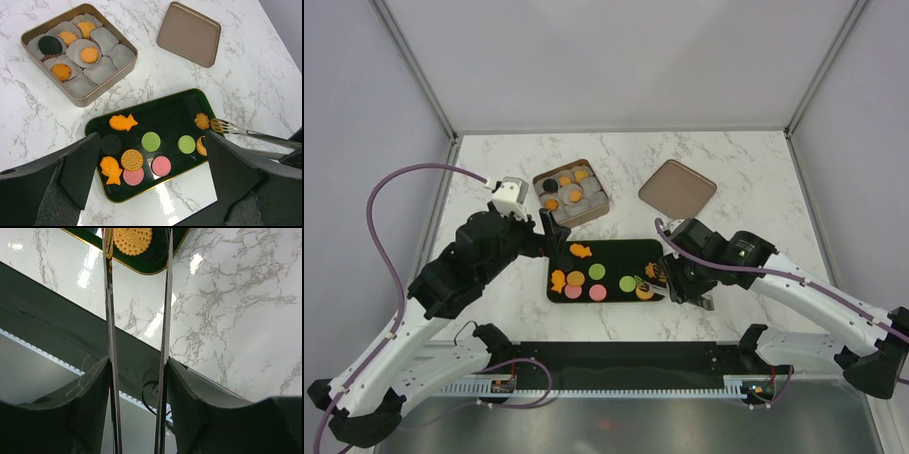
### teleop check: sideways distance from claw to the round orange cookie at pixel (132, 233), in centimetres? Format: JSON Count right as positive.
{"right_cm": -0.6}

